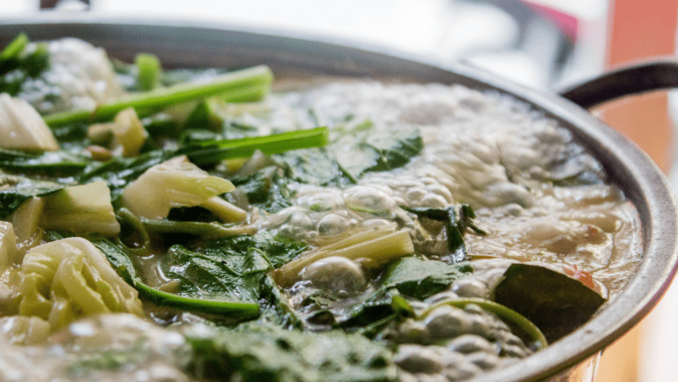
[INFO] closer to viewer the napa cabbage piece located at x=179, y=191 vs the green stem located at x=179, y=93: the napa cabbage piece
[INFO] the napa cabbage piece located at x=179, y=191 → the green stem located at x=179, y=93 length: 73 mm
